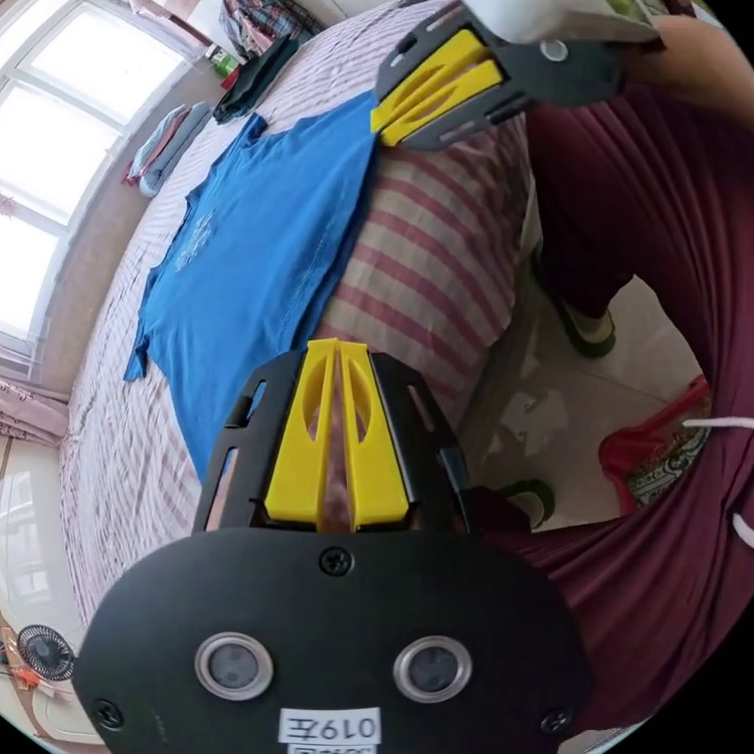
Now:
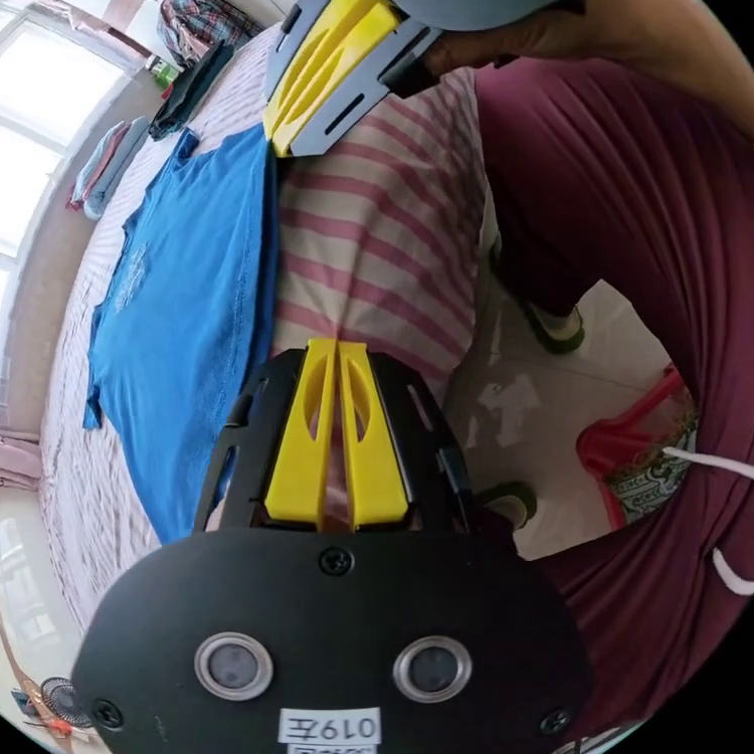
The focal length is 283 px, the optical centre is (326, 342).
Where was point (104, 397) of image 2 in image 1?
[154, 345]
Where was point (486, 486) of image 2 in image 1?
[506, 482]
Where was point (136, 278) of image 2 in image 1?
[201, 239]
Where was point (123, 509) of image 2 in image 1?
[156, 449]
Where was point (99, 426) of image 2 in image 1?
[143, 375]
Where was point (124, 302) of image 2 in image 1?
[186, 260]
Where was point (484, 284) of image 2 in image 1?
[523, 285]
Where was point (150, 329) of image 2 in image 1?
[215, 279]
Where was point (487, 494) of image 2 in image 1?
[506, 490]
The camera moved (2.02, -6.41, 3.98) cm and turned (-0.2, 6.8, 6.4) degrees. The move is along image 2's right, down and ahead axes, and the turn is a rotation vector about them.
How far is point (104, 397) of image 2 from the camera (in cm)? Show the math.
In image 1: (154, 345)
Lens distortion: too large to triangulate
Depth by eye ~ 49.6 cm
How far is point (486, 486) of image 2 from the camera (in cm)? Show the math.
In image 1: (506, 482)
Lens distortion: too large to triangulate
Depth by eye ~ 64.9 cm
